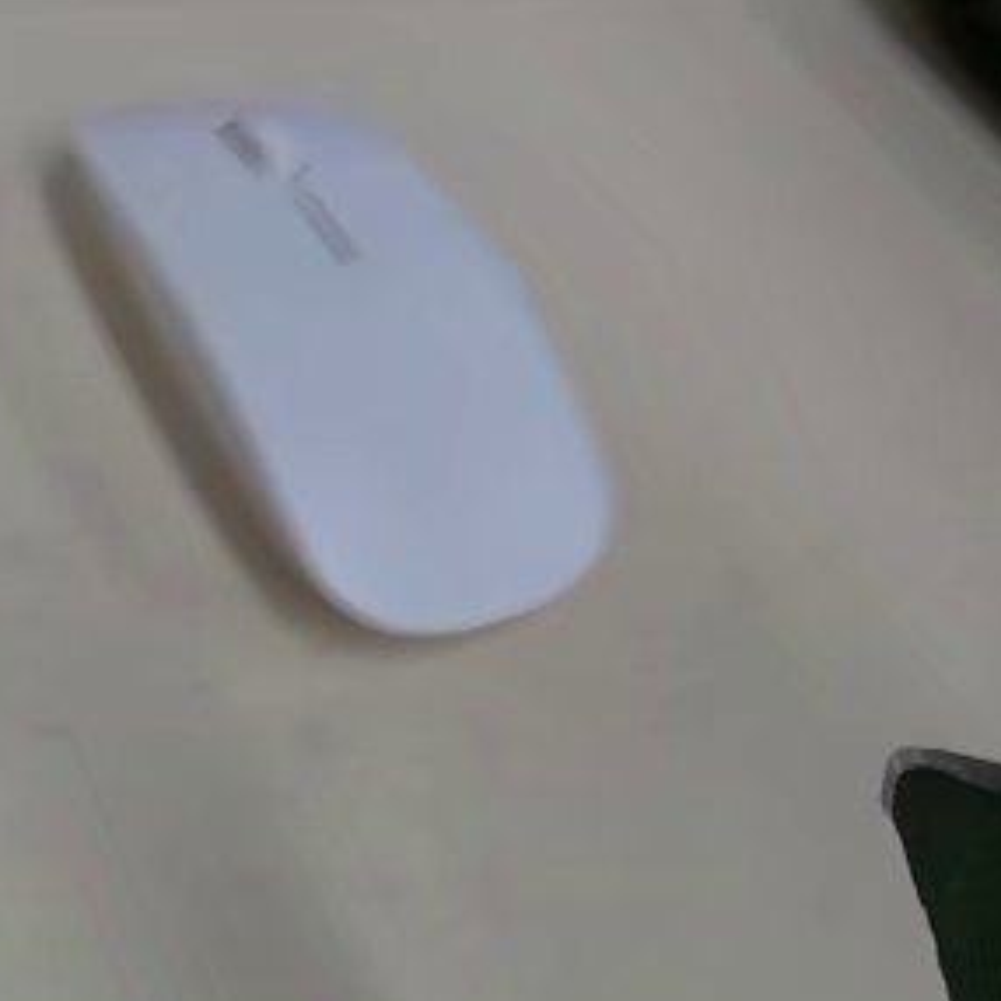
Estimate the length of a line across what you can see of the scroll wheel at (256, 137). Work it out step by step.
True size: about 1.5 cm
Endpoints: (234, 115), (296, 177)
Size in the image = sqrt((296 - 234)^2 + (177 - 115)^2) = 88 px
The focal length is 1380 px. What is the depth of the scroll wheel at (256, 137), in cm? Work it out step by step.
Depth = focal length * true size / size in the image = 1380 * 1.5 / 88 = 23.5 cm
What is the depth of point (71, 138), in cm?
24.2
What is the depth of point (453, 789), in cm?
18.4
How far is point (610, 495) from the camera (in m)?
0.226
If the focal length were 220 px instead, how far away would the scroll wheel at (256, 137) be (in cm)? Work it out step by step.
Depth = focal length * true size / size in the image = 220 * 1.5 / 88 = 3.8 cm
